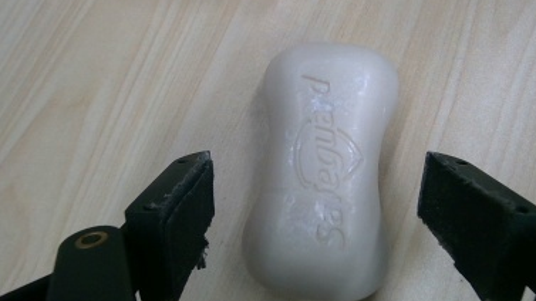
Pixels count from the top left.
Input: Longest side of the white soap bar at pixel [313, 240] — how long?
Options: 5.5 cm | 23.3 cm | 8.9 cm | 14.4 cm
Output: 8.9 cm
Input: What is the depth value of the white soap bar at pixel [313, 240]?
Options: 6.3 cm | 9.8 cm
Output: 9.8 cm
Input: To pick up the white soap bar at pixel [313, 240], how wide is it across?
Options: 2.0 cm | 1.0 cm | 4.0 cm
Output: 4.0 cm
